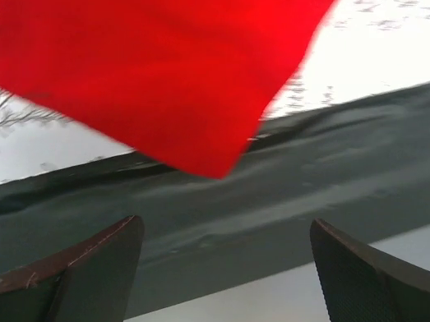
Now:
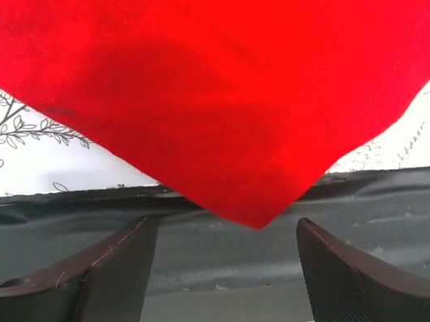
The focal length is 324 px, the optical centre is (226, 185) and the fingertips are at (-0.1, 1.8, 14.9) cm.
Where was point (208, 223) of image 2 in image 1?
[183, 182]
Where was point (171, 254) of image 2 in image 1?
[155, 219]
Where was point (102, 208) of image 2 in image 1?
[88, 184]
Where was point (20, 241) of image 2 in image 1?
[20, 227]
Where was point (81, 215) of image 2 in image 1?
[71, 194]
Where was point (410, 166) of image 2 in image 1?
[338, 102]
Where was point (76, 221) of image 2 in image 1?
[68, 200]
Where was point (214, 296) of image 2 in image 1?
[202, 254]
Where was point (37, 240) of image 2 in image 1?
[35, 223]
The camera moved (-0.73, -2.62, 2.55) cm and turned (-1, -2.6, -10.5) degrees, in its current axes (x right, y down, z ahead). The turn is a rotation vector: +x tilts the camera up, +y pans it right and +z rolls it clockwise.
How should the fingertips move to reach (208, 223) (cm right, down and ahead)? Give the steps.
Match in image 1: (183, 182)
Lens distortion: small
Corrected for the turn = (183, 182) rotated by (1, 2.6, 10.5) degrees = (200, 170)
Shift in y = 170 - 223 = -53 px
Pixels from centre = 170 - 185 = -15 px
Depth = (focal length × move down - pixels from centre × move ahead) / shift = (324 × (-2.62) - (-15) × 2.55) / (-53) = (-848.88 - (-38.25)) / (-53) = -810.63 / (-53) = 15.3 cm
Right of the camera = (x - centre x) × depth / focal length = (208 - 226) × 15.3 / 324 = -0.9 cm
Down from the camera = (y - centre y) × depth / focal length = (223 - 185) × 15.3 / 324 = 1.8 cm
Offset = (right, down, depth) - fingertips = (-0.9, 1.8, 15.3) - (-0.1, 1.8, 14.9) = (-0.8, 0.0, 0.4) cm
Would closing now pinch that exact spot? yes
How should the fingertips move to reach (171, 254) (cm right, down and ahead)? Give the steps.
Match in image 1: (155, 219)
Lens distortion: small
Corrected for the turn = (155, 219) rotated by (1, 2.6, 10.5) degrees = (166, 201)
Shift in y = 201 - 254 = -53 px
Pixels from centre = 201 - 185 = 16 px
Depth = (focal length × move down - pixels from centre × move ahead) / shift = (324 × (-2.62) - 16 × 2.55) / (-53) = (-848.88 - 40.8) / (-53) = -889.68 / (-53) = 16.8 cm
Right of the camera = (x - centre x) × depth / focal length = (171 - 226) × 16.8 / 324 = -2.9 cm
Down from the camera = (y - centre y) × depth / focal length = (254 - 185) × 16.8 / 324 = 3.6 cm
Offset = (right, down, depth) - fingertips = (-2.9, 3.6, 16.8) - (-0.1, 1.8, 14.9) = (-2.8, 1.8, 1.9) cm
Would closing now pinch that exact spot? no
